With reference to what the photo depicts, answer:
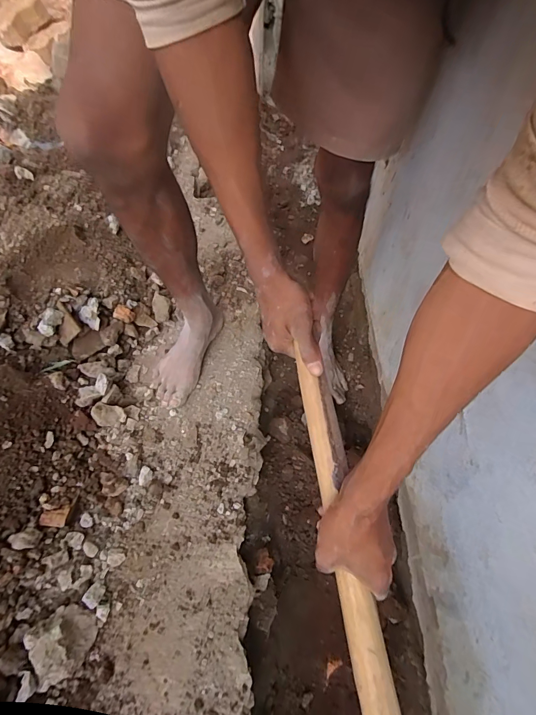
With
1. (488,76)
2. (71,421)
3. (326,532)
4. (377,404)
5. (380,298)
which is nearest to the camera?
(326,532)

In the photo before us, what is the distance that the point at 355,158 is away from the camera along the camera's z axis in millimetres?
557

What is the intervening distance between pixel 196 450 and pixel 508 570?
0.507 metres

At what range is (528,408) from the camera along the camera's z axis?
1.156 ft

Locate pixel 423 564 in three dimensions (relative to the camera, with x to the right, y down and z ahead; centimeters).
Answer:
(24.3, 32.3, 57.8)

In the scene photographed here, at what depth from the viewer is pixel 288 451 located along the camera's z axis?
0.809m

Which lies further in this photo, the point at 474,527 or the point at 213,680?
the point at 213,680

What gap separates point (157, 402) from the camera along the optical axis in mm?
746

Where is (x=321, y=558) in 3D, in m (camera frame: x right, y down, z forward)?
(0.053, 0.198, 0.365)

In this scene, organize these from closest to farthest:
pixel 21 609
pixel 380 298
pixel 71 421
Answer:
pixel 21 609 → pixel 71 421 → pixel 380 298

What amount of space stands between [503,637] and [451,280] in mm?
387

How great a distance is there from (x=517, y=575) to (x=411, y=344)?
0.272 meters

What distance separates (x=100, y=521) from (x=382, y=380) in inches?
23.13

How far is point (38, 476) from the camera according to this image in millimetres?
631

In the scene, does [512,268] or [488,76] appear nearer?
[512,268]

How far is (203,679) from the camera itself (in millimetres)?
559

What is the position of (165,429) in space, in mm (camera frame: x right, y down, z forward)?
(-201, 141, 729)

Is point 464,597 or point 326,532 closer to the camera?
point 326,532

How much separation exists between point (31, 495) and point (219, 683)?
0.418 metres

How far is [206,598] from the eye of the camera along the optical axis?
0.606 meters

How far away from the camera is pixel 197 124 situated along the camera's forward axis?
0.328 meters

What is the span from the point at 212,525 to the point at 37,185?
841 millimetres

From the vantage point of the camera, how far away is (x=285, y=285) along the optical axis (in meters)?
0.409
